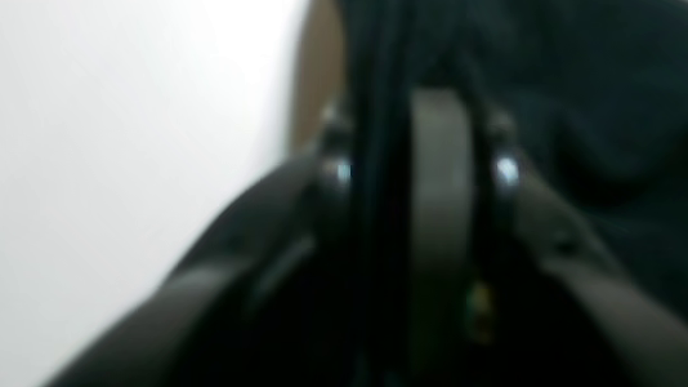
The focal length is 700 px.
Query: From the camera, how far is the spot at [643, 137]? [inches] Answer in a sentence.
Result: From the lens, the spot at [643, 137] is about 6.3 inches away.
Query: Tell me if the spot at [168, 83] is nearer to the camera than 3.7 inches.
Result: No.
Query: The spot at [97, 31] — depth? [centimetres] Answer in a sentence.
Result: From the lens, the spot at [97, 31] is about 17.0 centimetres away.
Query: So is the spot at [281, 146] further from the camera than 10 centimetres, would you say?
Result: Yes.
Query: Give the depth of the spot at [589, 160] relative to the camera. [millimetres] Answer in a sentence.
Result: Seen from the camera, the spot at [589, 160] lies at a depth of 158 millimetres.
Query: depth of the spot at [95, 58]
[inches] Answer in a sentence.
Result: Measured from the camera, the spot at [95, 58] is 6.7 inches away.
